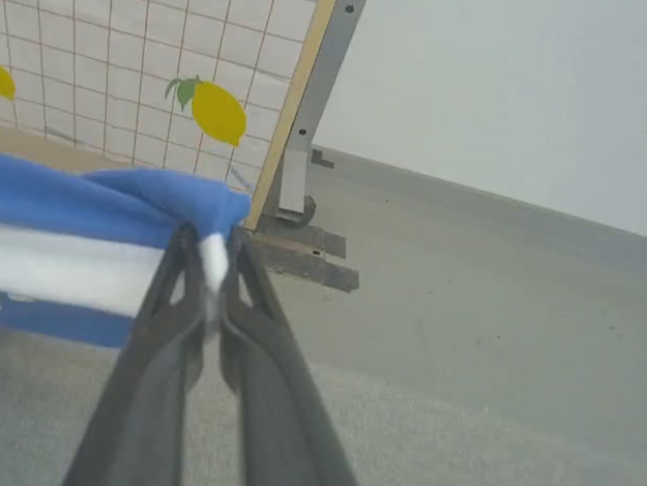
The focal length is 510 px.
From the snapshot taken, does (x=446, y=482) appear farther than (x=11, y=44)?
No

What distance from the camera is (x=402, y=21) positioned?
0.770 metres

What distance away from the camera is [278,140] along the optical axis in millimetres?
694

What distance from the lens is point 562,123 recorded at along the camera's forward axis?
884 millimetres

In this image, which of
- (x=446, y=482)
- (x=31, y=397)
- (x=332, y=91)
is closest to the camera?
(x=31, y=397)

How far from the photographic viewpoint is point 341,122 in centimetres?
89.3

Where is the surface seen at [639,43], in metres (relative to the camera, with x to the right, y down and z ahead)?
(0.426, -0.277, 0.790)

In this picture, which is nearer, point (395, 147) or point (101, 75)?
point (101, 75)

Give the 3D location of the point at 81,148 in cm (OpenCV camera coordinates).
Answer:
(-36.5, -14.2, 72.1)

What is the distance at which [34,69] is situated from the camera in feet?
2.062

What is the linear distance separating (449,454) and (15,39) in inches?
26.61

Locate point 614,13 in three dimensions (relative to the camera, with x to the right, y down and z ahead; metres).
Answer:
(0.384, -0.309, 0.763)

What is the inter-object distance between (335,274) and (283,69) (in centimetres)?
32.7

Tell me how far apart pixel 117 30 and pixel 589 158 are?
2.488 ft

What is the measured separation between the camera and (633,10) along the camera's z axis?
0.759 m

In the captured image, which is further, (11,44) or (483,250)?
(483,250)

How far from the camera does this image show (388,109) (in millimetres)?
873

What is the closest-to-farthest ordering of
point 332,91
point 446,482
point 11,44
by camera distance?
point 446,482 < point 11,44 < point 332,91

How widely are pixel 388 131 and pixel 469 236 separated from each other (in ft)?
0.755

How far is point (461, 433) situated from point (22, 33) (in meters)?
0.661

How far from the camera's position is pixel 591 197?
983 millimetres

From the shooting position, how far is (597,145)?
2.978 feet

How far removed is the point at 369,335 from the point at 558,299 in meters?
0.349
